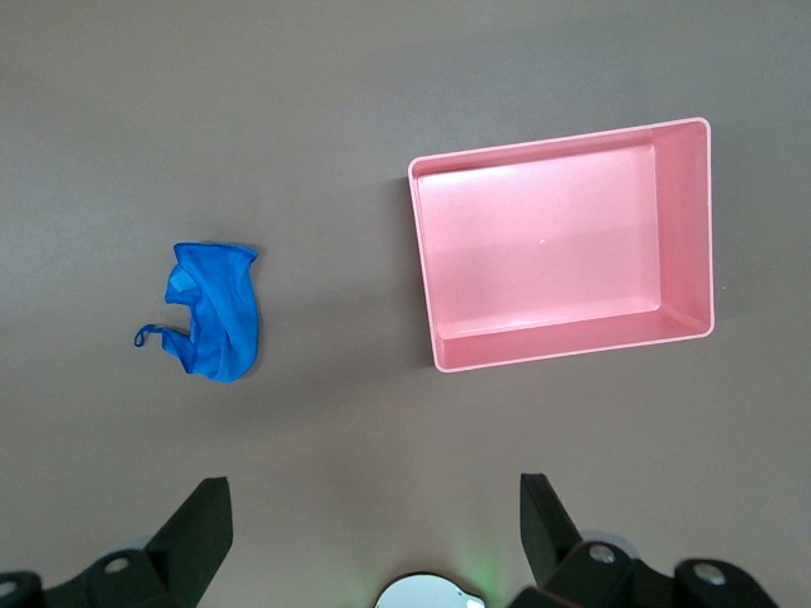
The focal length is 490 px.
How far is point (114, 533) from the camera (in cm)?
72.3
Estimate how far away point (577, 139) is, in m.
0.53
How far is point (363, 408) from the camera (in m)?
0.68
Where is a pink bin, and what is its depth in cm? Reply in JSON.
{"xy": [567, 246], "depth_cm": 63.0}
